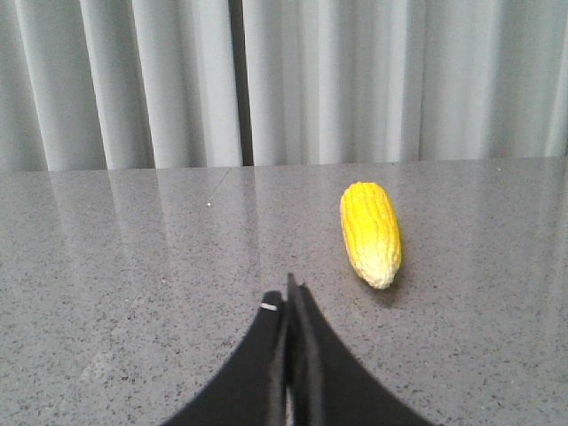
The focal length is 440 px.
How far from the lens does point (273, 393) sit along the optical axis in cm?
6.9

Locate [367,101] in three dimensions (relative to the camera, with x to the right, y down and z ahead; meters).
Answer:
(0.142, -0.166, 0.718)

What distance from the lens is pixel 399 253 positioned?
1.130 ft

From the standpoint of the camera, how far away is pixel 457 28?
0.672 meters

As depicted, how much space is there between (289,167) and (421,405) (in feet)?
1.803

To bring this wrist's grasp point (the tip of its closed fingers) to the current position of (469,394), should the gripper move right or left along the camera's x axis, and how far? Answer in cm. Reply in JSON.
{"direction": "right", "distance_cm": 9.9}

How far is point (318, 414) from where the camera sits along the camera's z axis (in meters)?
0.063

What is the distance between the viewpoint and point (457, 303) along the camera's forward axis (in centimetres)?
32.2

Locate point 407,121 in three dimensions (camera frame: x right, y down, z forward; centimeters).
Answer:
(20.5, -13.2, 71.0)

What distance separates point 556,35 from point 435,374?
2.055 ft

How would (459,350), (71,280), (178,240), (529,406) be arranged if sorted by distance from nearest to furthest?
1. (529,406)
2. (459,350)
3. (71,280)
4. (178,240)

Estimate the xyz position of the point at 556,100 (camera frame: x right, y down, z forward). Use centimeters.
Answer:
(42.9, -15.9, 68.9)

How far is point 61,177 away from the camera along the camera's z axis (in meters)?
0.752

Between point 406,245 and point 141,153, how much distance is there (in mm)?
541

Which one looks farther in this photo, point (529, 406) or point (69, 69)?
point (69, 69)

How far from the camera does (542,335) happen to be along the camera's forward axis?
28.2 cm

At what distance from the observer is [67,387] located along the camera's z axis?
0.258 m

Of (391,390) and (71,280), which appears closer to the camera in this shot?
(391,390)

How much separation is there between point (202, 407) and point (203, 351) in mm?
231

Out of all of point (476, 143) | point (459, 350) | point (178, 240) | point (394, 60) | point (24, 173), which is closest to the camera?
point (459, 350)

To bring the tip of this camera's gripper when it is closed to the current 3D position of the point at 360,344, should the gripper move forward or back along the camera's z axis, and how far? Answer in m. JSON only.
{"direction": "forward", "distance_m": 0.165}

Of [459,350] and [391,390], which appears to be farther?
[459,350]

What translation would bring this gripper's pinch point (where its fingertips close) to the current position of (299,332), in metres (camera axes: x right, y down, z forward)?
(0.001, -0.006, -0.027)

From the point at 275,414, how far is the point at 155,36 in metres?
0.738

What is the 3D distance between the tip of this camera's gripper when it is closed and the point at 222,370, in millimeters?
41

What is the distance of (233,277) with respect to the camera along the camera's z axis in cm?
37.6

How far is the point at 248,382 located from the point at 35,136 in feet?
2.757
